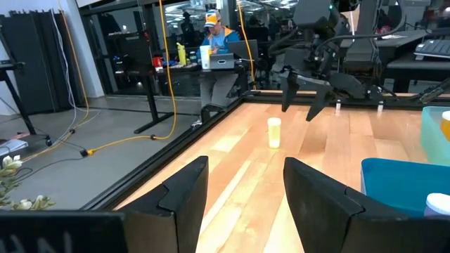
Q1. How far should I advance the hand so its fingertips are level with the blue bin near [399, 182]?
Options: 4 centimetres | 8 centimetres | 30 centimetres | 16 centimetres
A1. 16 centimetres

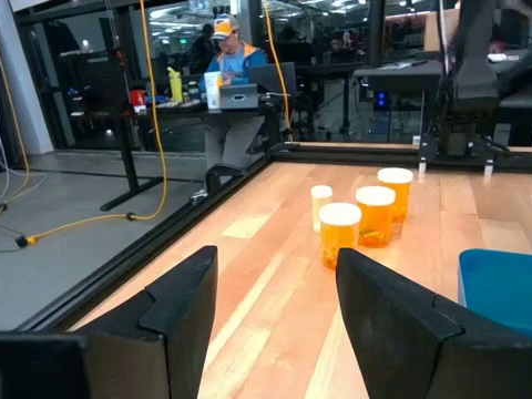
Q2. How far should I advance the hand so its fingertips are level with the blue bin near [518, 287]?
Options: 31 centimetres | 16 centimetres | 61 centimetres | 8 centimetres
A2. 16 centimetres

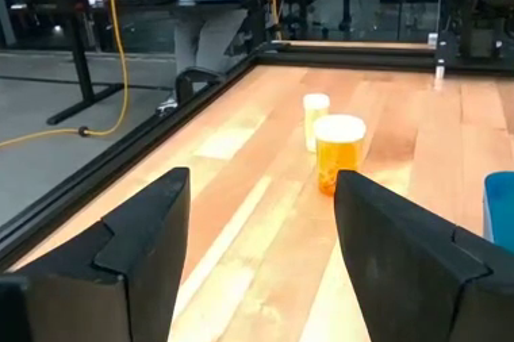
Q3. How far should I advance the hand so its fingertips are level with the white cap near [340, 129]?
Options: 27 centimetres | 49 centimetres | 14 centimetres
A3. 27 centimetres

